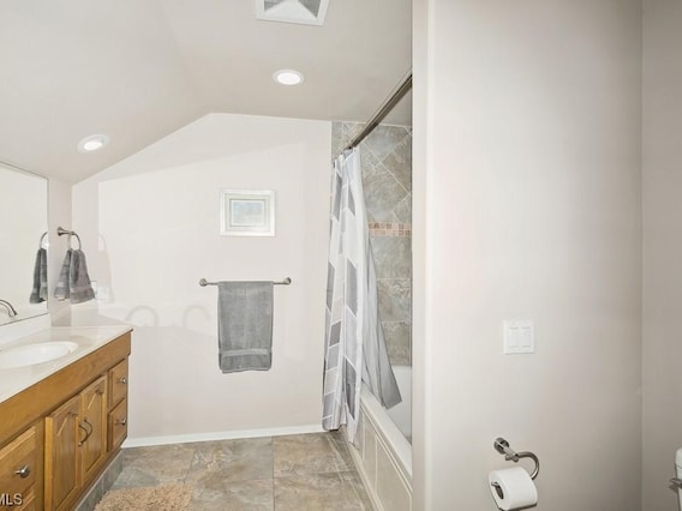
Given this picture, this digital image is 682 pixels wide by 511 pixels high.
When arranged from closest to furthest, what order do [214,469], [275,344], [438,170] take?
[438,170] < [214,469] < [275,344]

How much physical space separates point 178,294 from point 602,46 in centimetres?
267

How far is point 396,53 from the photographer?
185 cm

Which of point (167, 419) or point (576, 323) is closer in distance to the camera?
point (576, 323)

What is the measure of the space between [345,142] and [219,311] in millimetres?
1645

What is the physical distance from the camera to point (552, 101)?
3.96 feet

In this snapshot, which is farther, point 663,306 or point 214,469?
point 214,469

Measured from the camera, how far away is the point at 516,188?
118 cm

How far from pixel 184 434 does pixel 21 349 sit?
1.27 meters

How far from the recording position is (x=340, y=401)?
221 cm

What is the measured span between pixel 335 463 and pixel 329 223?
5.56ft

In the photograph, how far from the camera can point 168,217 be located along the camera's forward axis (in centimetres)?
248

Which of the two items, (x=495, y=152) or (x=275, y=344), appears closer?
(x=495, y=152)

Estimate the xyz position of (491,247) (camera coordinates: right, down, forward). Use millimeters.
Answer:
(494, -26, 1158)

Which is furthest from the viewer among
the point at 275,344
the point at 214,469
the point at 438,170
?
the point at 275,344

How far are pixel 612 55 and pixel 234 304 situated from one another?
7.89 feet

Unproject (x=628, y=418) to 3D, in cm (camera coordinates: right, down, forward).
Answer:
(102, 58, 127)

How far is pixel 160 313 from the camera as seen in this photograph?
248 centimetres

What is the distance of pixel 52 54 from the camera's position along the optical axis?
4.37 ft

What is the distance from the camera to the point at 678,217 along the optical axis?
1.18 metres

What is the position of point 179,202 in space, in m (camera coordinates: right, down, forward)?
(-1.19, -0.39, 2.50)

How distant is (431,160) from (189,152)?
6.73 feet

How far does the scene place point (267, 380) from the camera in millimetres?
2640
